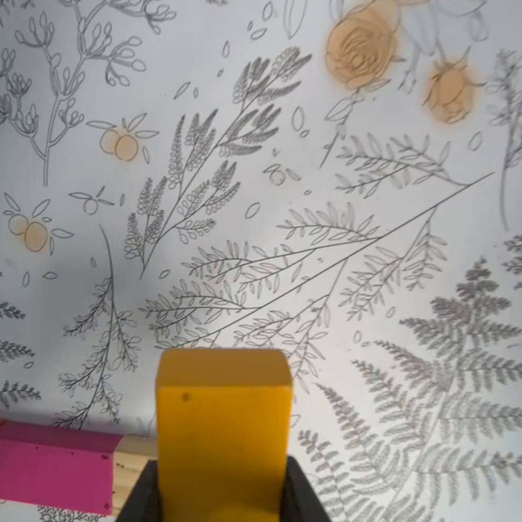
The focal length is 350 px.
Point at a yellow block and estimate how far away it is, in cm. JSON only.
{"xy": [226, 390], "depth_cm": 7.5}
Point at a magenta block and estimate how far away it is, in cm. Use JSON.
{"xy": [49, 464], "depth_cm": 15.6}
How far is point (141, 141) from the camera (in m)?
0.15
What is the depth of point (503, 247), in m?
0.14
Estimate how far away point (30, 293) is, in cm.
16.7
